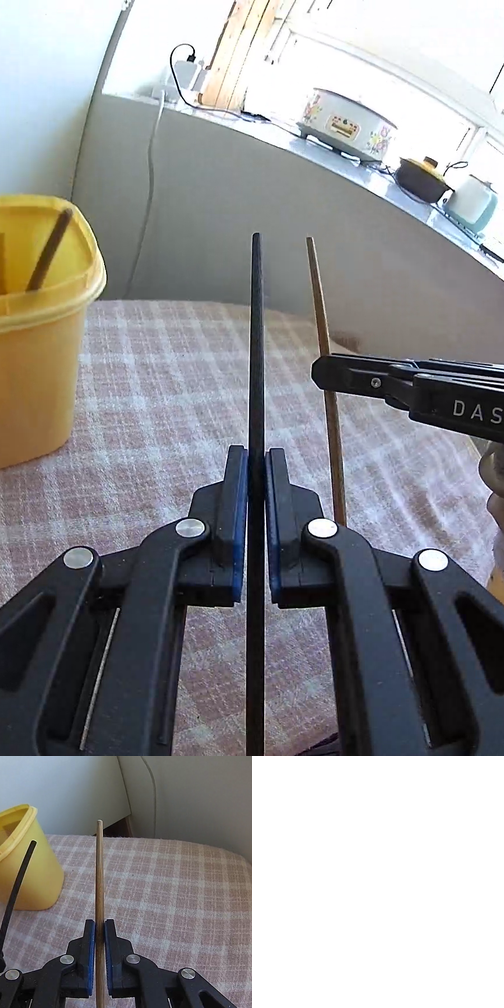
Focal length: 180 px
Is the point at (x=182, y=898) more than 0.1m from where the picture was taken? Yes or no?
yes
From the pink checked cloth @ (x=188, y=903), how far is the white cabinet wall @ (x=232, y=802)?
roughly 0.197m
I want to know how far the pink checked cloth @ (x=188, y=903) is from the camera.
roughly 0.234m
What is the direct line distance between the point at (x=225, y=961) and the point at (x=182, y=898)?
roughly 0.106m
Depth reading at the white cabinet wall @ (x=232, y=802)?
roughly 0.250m
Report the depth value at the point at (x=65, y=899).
roughly 0.271m
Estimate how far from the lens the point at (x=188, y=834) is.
roughly 0.408m
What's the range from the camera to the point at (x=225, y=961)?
roughly 0.180m
